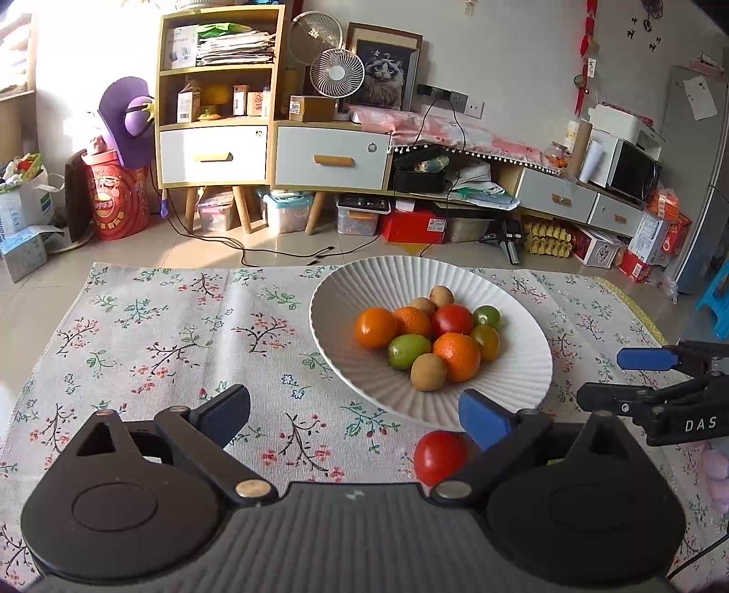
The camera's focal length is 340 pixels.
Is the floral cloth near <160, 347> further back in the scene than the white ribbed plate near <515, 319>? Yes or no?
no

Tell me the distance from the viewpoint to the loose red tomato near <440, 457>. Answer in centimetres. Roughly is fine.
It's about 19 cm away.

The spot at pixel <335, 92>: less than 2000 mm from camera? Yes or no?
yes

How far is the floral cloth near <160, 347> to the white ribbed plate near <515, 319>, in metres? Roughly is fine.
approx 0.32 m

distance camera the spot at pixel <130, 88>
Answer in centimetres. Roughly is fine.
The spot at pixel <130, 88> sits about 76 cm away.

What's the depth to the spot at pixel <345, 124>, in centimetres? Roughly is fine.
The camera is 94 cm from the spot at pixel <345, 124>.

